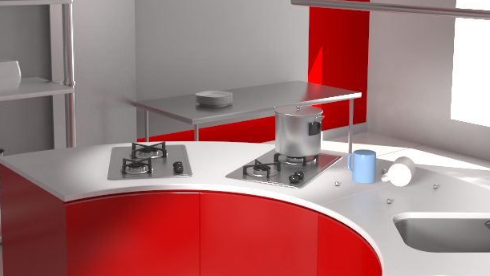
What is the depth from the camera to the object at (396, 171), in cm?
246.7
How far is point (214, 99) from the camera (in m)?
4.896
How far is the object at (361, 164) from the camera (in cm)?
249.2
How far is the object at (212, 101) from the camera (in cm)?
490.7
